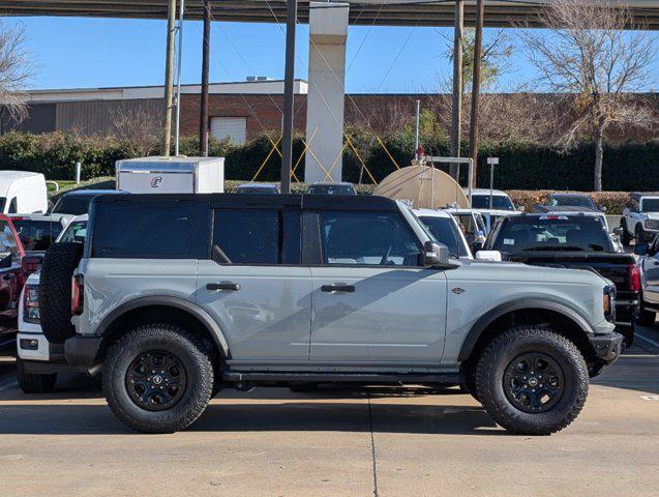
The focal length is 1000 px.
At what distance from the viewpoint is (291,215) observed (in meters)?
8.65

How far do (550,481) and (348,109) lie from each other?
2001 inches

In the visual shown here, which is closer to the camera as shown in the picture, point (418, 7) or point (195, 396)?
point (195, 396)

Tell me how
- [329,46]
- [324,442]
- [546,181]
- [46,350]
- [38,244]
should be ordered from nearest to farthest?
1. [324,442]
2. [46,350]
3. [38,244]
4. [329,46]
5. [546,181]

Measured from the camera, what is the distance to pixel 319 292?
8375mm

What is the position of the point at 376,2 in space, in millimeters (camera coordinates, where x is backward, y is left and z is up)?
(-38125, -1769, 9338)

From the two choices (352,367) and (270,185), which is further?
(270,185)

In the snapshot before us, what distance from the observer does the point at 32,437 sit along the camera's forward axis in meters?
8.53

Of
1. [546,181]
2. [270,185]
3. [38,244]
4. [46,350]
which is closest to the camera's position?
[46,350]

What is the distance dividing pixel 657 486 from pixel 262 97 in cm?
5445

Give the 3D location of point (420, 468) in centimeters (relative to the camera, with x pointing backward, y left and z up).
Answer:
(-745, -68, -163)

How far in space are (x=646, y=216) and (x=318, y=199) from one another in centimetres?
2613

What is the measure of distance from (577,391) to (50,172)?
4718 cm

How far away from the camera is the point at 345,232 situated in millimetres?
8672

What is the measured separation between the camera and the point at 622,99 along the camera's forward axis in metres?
42.3

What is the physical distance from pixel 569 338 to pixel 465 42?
42.2 metres

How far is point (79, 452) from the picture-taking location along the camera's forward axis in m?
7.94

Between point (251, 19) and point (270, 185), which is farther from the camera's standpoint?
point (251, 19)

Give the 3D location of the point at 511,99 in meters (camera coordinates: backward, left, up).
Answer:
(-50.59, -9.18, 7.49)

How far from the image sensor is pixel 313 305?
8.37m

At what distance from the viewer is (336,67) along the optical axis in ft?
125

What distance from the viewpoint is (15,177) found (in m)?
24.8

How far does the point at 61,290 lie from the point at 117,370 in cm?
97
